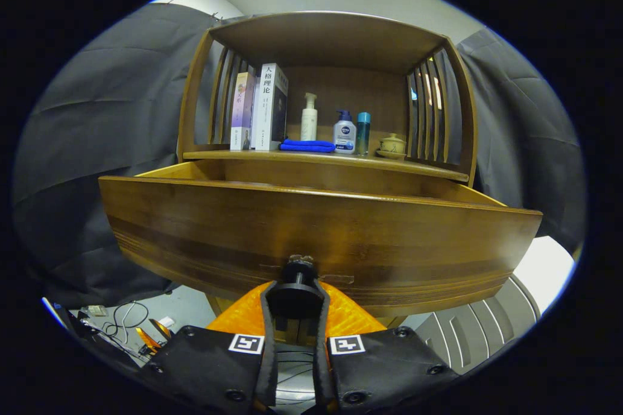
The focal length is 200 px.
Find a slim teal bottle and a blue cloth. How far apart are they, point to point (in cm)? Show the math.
Slim teal bottle: at (364, 117), depth ~ 45.9 cm
Blue cloth: at (292, 145), depth ~ 45.4 cm
Gap across the image ~ 21.7 cm
Depth gap = 45.9 - 45.4 = 0.5 cm
Distance = sqrt(gap across the image**2 + depth gap**2) = sqrt(21.7**2 + 0.5**2) = 21.7 cm
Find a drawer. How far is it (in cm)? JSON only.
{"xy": [415, 243], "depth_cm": 13.8}
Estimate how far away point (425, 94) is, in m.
0.361
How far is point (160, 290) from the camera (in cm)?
78.2
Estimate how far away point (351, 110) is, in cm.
54.6
